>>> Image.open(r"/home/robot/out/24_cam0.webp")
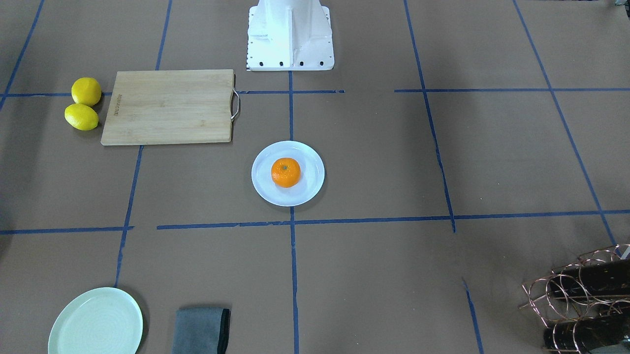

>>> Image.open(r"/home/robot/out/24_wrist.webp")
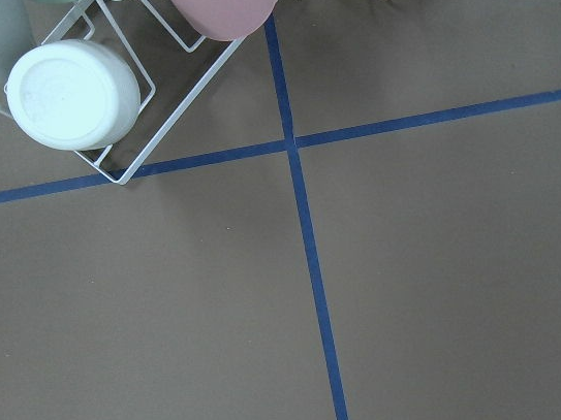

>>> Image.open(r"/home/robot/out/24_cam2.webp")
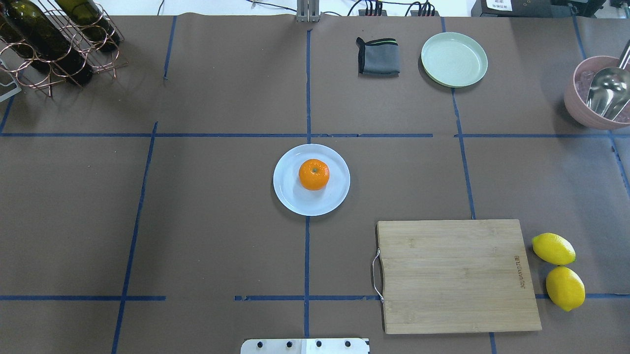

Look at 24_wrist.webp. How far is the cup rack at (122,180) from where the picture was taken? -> Looking through the camera, the cup rack at (122,180) is about 42.6 centimetres away.
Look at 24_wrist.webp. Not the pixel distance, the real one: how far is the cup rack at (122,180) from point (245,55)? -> The distance from the cup rack at (122,180) to point (245,55) is 15.5 centimetres.
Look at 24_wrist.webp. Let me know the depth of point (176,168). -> Seen from the camera, point (176,168) lies at a depth of 42.9 centimetres.
